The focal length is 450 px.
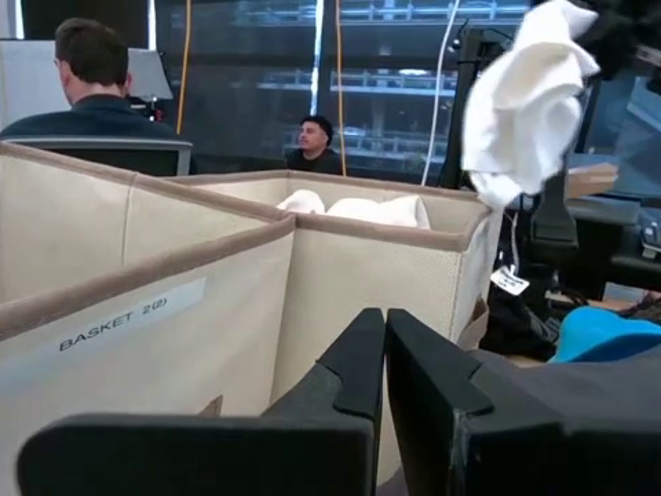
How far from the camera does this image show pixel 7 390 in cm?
12.2

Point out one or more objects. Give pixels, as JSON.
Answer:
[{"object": "white shirt", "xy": [522, 95]}]

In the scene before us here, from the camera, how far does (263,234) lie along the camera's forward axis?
0.238 m

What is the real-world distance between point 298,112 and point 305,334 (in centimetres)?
251.3

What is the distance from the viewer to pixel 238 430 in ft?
0.115

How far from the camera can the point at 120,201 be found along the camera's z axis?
32.7cm

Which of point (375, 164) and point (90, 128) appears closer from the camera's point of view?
point (90, 128)

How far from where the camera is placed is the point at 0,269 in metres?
0.384

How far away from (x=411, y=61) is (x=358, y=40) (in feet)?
1.057

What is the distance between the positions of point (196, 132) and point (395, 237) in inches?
111.20

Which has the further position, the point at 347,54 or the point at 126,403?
the point at 347,54

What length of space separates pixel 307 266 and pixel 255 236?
2.46 inches

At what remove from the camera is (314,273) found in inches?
11.23

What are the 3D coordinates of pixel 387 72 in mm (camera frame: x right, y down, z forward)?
(319, -981, 2494)

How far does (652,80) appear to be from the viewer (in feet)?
1.301

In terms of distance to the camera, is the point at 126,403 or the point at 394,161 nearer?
the point at 126,403

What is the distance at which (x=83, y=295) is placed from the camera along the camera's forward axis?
137 millimetres

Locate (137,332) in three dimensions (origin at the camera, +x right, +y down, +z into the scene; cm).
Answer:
(-7.2, 3.2, 16.6)
